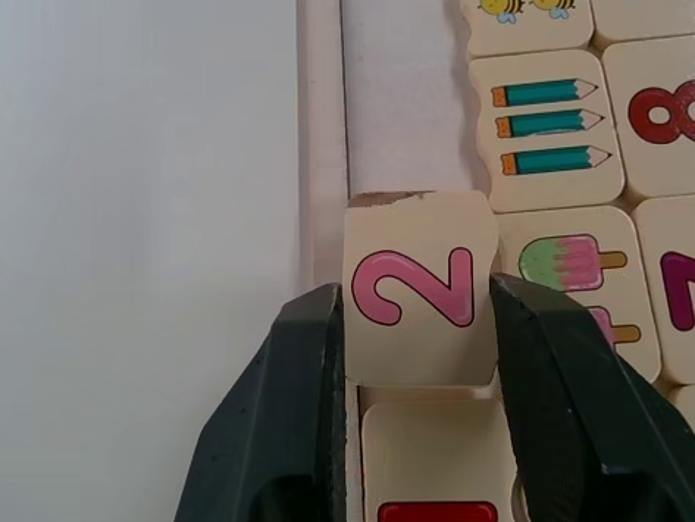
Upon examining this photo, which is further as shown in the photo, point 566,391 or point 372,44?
point 372,44

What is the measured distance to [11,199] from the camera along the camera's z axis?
133mm

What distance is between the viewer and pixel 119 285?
0.408ft

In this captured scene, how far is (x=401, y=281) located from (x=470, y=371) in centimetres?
1.9

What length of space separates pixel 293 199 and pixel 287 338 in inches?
2.03

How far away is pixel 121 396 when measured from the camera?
118 mm

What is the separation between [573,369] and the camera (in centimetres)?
6.9

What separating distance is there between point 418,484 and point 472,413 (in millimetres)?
16

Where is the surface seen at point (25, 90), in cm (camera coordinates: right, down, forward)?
(-7.8, -4.1, 14.1)

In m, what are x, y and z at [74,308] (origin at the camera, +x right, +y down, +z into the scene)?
(-0.058, 0.010, 0.124)

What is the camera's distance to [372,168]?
12.2 cm

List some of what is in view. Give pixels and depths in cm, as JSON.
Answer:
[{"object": "empty groove", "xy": [393, 121], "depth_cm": 12.4}]

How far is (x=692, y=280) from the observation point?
104 millimetres

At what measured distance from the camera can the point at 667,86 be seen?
0.114 metres

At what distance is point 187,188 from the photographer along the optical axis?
0.128 metres

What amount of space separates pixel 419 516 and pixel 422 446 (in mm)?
12

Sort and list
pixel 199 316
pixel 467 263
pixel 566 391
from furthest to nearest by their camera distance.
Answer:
pixel 199 316, pixel 467 263, pixel 566 391

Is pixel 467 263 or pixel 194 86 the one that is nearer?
pixel 467 263
